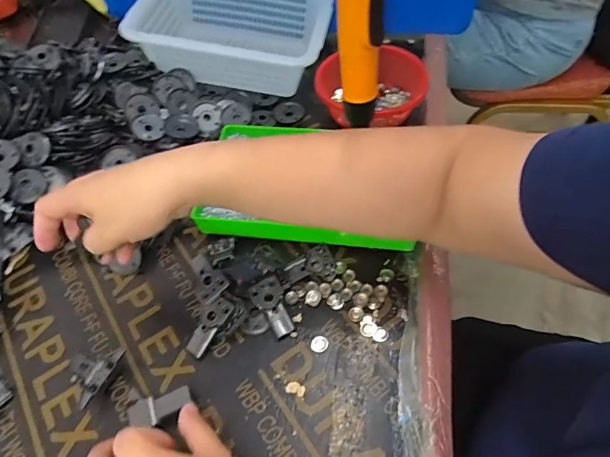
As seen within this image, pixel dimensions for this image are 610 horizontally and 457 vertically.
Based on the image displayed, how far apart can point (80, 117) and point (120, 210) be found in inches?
11.37

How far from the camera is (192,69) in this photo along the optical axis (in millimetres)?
597

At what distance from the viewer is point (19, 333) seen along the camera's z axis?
1.488 ft

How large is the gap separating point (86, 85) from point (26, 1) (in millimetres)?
476

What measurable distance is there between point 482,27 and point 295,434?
90.7cm

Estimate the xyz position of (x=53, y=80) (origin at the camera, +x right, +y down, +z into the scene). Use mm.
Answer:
(-296, -175, 510)

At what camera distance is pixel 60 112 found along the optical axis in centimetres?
53.1

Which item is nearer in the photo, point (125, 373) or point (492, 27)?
point (125, 373)

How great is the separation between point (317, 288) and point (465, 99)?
0.787 m

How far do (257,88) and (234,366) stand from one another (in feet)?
1.259

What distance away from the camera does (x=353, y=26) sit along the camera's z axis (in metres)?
0.348

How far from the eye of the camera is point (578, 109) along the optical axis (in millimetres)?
1021

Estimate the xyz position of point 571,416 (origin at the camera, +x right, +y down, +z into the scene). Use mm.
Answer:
(168, 119, 272)

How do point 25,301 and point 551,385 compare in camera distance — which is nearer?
point 551,385

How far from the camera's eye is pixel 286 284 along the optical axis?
444 millimetres

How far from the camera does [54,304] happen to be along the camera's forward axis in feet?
1.536

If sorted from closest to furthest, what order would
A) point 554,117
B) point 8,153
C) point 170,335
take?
point 170,335
point 8,153
point 554,117

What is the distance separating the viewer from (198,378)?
1.355ft

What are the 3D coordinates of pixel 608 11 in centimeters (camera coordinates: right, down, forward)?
(68.1, -48.5, 96.7)

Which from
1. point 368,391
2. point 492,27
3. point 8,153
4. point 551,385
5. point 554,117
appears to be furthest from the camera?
point 554,117

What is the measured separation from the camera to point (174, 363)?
0.419 m

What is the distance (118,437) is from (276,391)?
0.136 m
